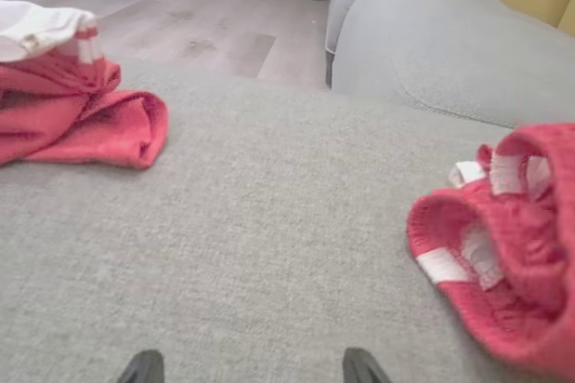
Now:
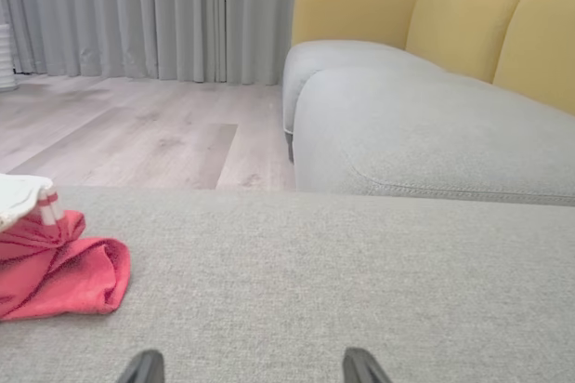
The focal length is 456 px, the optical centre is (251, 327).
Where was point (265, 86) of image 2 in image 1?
[310, 1]
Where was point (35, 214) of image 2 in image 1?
[72, 48]
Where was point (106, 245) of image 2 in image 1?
[143, 99]
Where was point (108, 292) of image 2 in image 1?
[143, 146]
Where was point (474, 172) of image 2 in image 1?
[529, 109]
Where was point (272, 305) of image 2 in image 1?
[317, 187]
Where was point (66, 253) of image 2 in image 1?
[100, 101]
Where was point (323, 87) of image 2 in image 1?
[378, 2]
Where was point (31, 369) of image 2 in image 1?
[55, 210]
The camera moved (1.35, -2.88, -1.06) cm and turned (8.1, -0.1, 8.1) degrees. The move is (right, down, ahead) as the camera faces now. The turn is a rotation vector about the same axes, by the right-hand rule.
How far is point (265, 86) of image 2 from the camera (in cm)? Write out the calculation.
Match in image 1: (310, 1)
Lens distortion: too large to triangulate
Estimated depth ≈ 326.1 cm
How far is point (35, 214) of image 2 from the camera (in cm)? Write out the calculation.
Match in image 1: (72, 48)
Lens distortion: too large to triangulate
Estimated depth ≈ 24.1 cm
